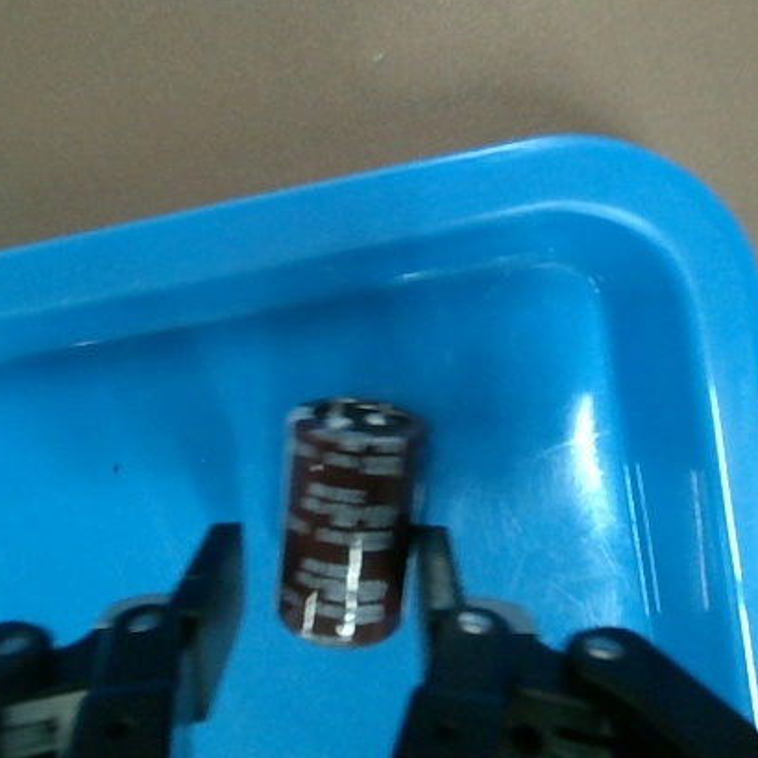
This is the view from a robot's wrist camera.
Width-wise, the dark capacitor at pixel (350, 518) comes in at 2.6 cm.
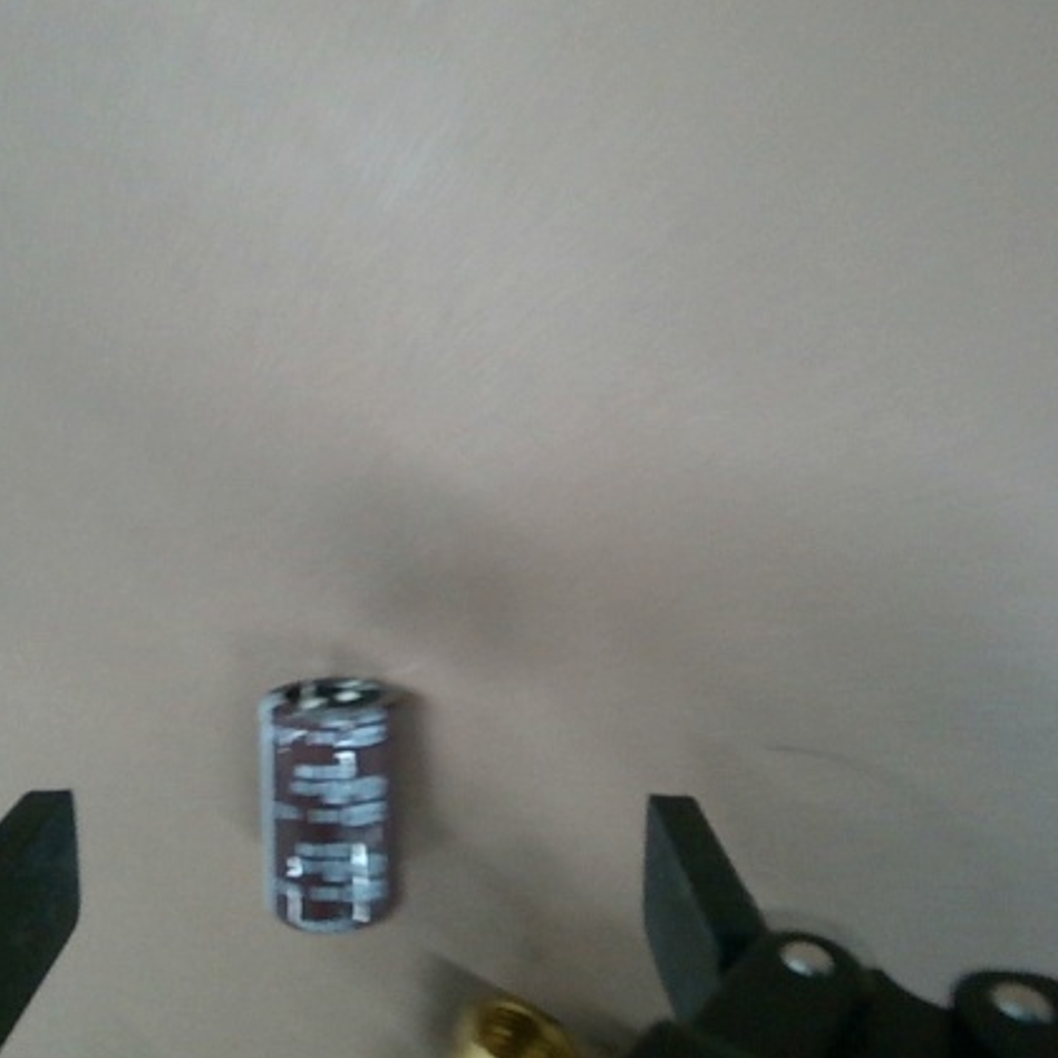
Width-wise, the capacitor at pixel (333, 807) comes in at 2.7 cm.
